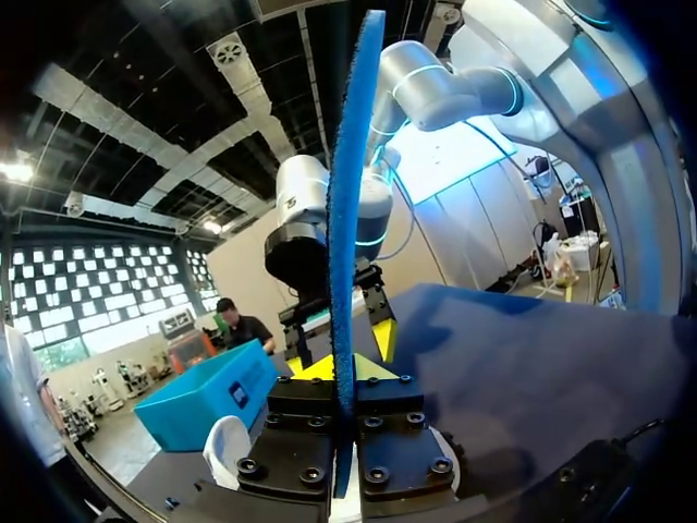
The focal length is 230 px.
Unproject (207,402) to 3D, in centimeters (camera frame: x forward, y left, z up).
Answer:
(31.1, 25.4, -24.8)

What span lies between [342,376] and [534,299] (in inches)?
18.11

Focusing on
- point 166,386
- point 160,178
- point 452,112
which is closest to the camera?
point 452,112

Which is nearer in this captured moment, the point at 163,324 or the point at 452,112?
the point at 452,112

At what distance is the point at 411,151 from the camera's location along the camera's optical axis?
67.43 inches

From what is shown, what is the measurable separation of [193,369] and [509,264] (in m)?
2.838

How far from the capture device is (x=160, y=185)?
4124mm

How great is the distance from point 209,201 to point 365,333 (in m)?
7.398

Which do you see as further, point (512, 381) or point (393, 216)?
point (393, 216)

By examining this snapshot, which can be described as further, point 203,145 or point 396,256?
point 203,145

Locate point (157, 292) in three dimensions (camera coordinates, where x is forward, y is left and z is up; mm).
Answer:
(5370, 5900, -792)

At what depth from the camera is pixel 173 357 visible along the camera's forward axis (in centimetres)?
248.6

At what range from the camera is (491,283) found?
215.0 cm

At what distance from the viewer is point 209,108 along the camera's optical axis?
322.5 centimetres

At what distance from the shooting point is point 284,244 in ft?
0.713

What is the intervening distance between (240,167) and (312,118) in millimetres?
2439

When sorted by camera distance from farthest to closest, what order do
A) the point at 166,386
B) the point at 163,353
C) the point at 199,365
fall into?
the point at 163,353
the point at 199,365
the point at 166,386

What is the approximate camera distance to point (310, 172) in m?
0.364

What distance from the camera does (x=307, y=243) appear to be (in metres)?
0.224

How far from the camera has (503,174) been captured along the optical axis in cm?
207.8

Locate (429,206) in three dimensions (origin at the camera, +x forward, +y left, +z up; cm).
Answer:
(215.9, -83.7, 61.0)

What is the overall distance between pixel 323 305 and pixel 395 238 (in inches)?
77.29

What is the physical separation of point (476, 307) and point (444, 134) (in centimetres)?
163.3
